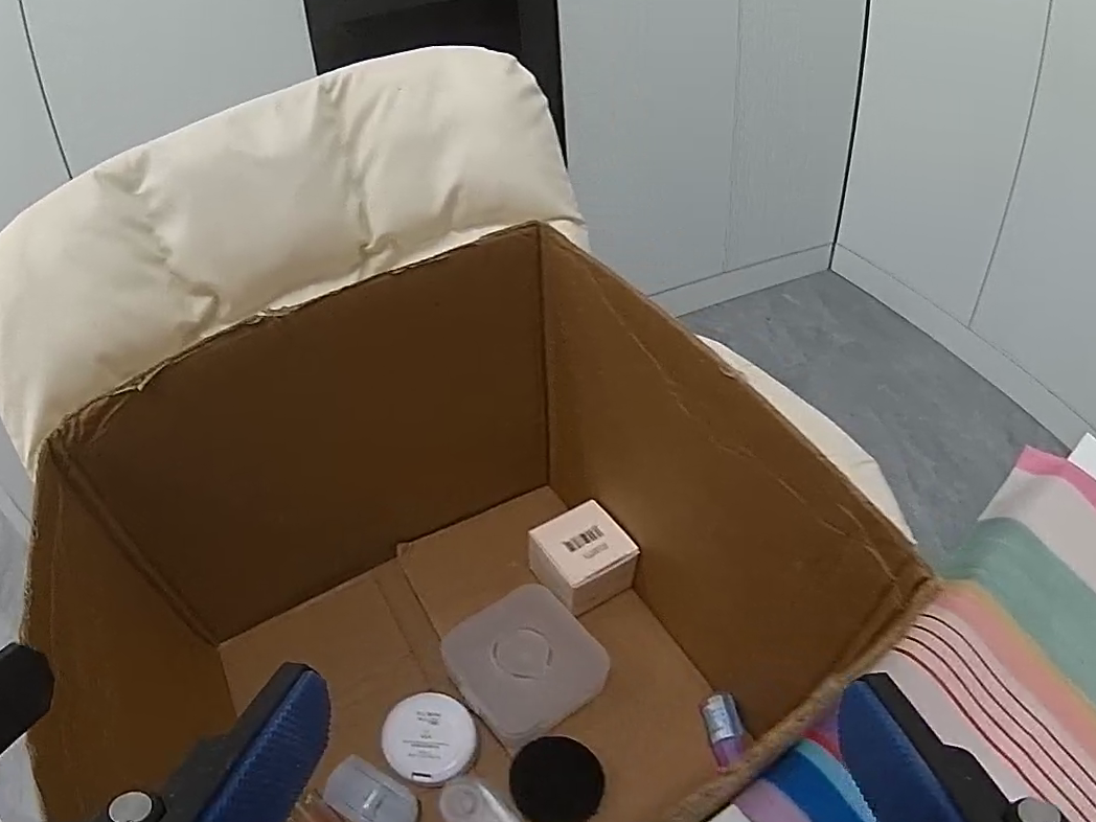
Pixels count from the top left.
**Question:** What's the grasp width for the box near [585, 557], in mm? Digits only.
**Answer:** 63

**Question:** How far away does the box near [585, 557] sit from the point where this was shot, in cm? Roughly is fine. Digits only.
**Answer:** 39

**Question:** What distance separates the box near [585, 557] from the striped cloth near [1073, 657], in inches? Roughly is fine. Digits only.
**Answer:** 13

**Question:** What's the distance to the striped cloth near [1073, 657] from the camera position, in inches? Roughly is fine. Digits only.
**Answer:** 13

